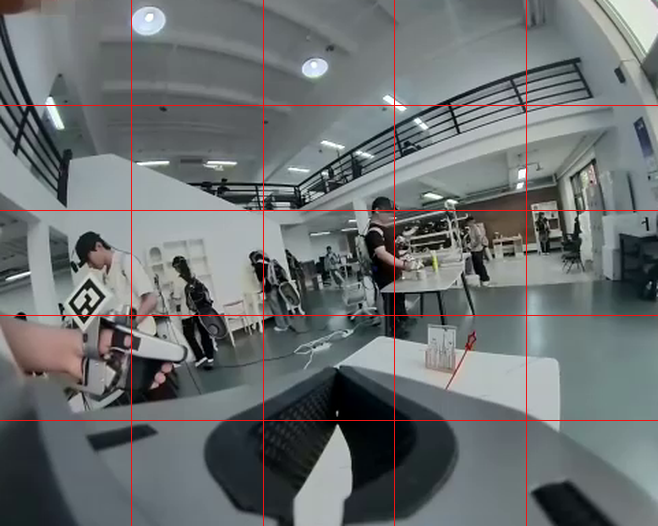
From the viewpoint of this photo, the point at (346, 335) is 2.75 m away.
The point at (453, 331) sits 0.54 m from the camera.
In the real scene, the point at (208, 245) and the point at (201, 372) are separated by 2.16 m, point to point.
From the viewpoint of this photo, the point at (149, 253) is 2.66 m away.
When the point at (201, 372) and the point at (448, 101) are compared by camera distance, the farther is the point at (448, 101).
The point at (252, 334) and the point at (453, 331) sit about 3.78 m from each other.
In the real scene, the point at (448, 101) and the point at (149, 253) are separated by 5.86 m, point to point.
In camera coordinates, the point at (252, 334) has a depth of 3.66 m.
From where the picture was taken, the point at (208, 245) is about 3.50 m away.
